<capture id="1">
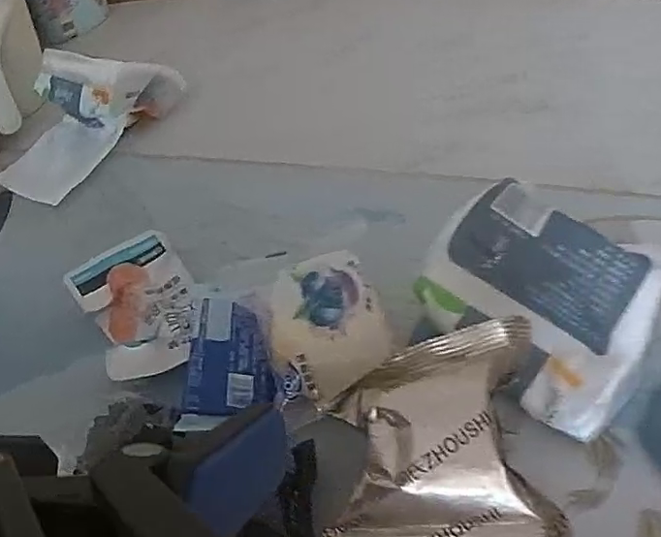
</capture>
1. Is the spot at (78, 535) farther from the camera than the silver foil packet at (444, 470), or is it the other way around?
The silver foil packet at (444, 470).
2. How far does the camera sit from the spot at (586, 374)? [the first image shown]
0.287 metres.
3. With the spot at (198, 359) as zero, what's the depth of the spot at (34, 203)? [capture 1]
0.199 metres.
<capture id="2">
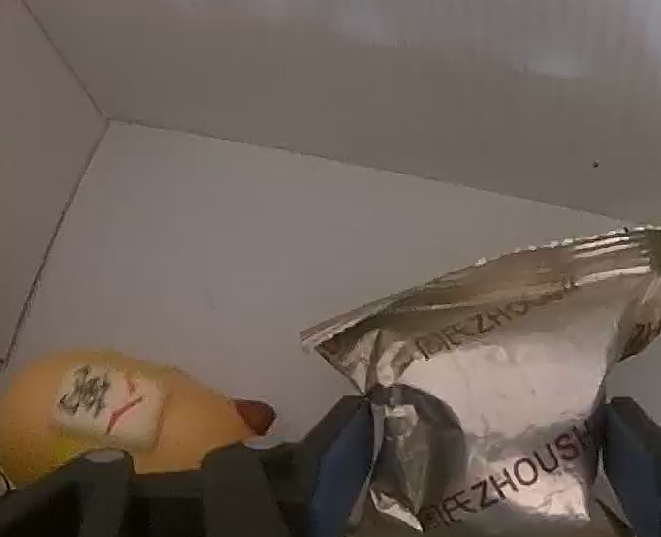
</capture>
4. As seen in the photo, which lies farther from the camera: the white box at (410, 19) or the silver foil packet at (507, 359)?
The white box.
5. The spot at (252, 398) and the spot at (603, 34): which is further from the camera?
The spot at (252, 398).
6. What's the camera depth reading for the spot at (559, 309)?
0.134 metres.
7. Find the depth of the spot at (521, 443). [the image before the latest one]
0.302 metres.
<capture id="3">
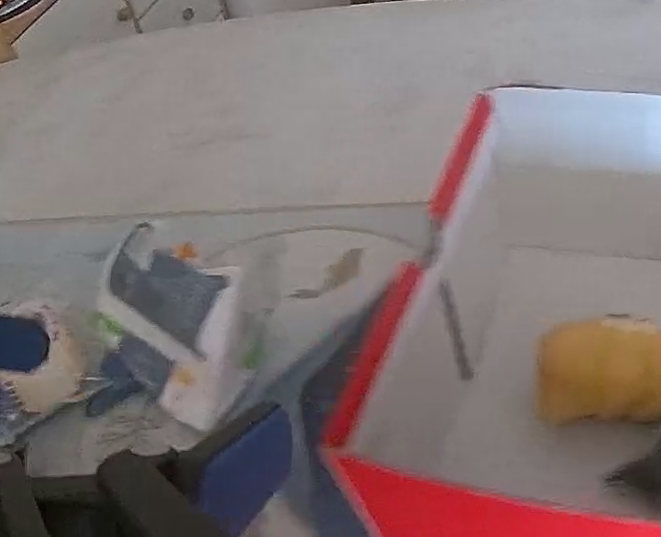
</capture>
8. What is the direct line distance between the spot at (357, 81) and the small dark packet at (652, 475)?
0.418 metres.
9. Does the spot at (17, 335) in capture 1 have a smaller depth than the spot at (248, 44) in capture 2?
Nope.
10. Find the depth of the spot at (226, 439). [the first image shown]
0.113 metres.
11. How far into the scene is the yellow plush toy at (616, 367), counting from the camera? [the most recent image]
0.294 metres.
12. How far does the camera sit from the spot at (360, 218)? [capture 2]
0.224 metres.
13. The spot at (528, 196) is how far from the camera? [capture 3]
0.383 metres.
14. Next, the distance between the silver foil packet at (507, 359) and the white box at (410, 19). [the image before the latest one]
0.080 metres.
